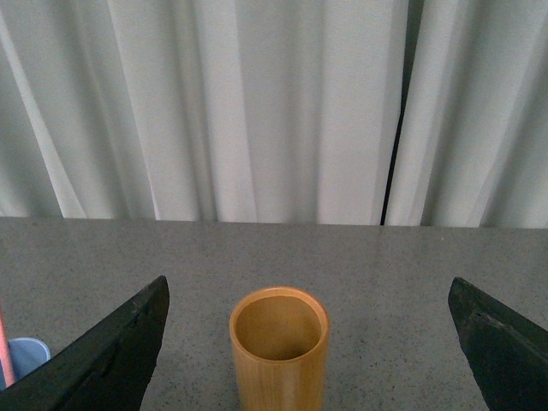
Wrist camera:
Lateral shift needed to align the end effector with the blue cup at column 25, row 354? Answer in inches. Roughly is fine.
9 inches left

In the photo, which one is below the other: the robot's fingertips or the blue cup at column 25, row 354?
the blue cup at column 25, row 354

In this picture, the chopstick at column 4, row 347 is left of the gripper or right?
left

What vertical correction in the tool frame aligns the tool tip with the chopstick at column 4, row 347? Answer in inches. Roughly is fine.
7 inches down

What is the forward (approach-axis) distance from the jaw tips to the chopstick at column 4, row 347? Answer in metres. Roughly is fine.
0.11 metres

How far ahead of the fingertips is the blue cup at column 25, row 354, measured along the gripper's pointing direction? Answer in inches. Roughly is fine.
5 inches

